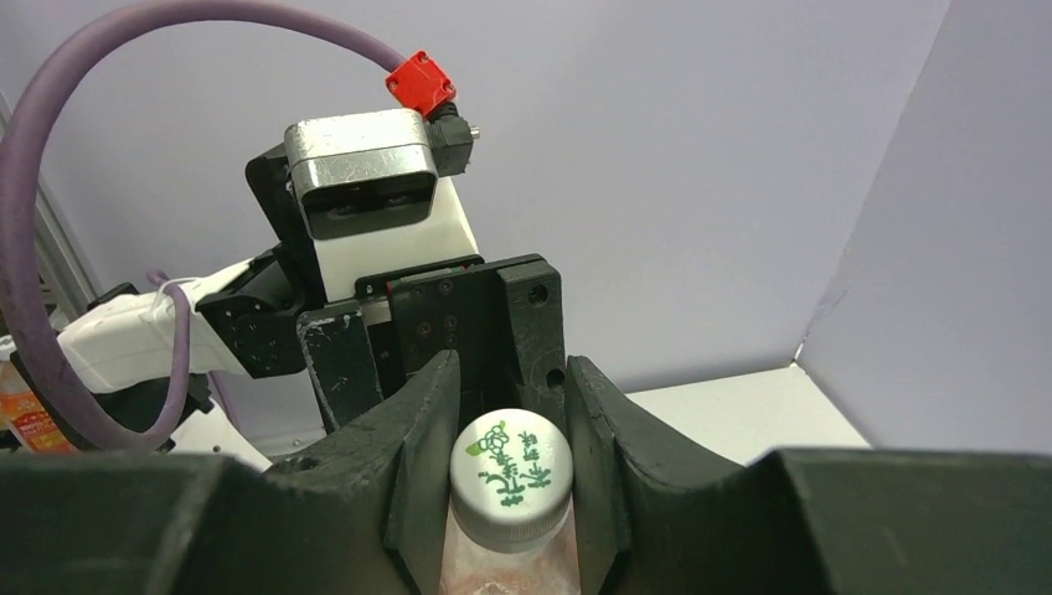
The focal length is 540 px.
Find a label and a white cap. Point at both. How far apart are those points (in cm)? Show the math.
Label: pixel (27, 418), depth ≈ 68.5 cm
White cap: pixel (509, 461), depth ≈ 12.3 cm
Offset across the image ≈ 64.5 cm
Depth offset = 68.5 − 12.3 = 56.2 cm
Straight-line distance = √(offset across the image² + depth offset²) = √(64.5² + 56.2²) = 85.5 cm
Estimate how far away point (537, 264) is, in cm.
19.9
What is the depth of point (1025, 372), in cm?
61.3
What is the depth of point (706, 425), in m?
0.860
